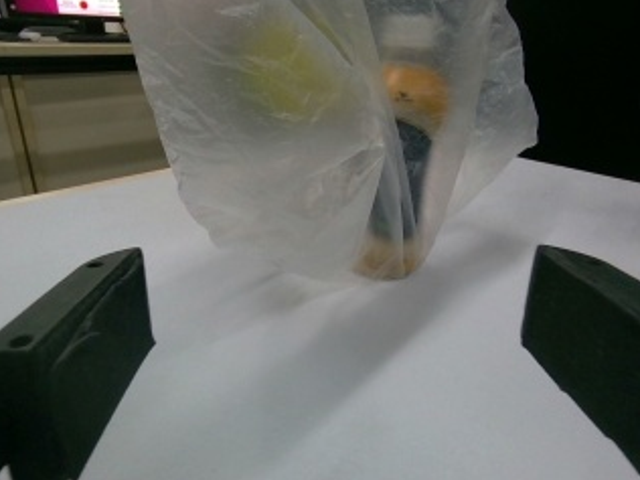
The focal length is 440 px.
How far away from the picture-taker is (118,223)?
0.377 metres

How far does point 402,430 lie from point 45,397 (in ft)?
0.581

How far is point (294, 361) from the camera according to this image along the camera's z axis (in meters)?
0.239

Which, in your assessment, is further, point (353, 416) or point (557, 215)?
point (557, 215)

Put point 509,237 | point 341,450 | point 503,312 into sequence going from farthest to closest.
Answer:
point 509,237
point 503,312
point 341,450

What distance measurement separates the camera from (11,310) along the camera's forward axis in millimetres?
256

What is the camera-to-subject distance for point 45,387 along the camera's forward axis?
5.8cm

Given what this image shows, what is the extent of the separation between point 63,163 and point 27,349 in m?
1.701

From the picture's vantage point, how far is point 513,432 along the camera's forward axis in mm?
210

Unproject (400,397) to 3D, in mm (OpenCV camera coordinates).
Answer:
(40, 79, 222)

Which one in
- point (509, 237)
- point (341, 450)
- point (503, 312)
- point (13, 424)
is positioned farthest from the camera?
point (509, 237)

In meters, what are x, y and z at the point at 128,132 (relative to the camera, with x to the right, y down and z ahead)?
(-0.735, -0.412, 1.641)

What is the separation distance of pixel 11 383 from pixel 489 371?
0.238 meters

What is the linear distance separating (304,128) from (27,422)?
0.567 ft

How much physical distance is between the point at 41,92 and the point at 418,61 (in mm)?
1507

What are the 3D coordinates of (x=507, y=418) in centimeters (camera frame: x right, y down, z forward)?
(9.0, 8.6, 21.8)

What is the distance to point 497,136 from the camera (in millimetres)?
299

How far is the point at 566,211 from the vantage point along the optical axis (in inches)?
19.70

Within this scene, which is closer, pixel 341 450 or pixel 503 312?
pixel 341 450

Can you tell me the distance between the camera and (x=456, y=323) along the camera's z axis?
0.938 ft

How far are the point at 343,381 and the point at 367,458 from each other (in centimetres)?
4.6

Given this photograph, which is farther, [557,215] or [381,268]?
[557,215]

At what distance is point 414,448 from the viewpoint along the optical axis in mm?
196
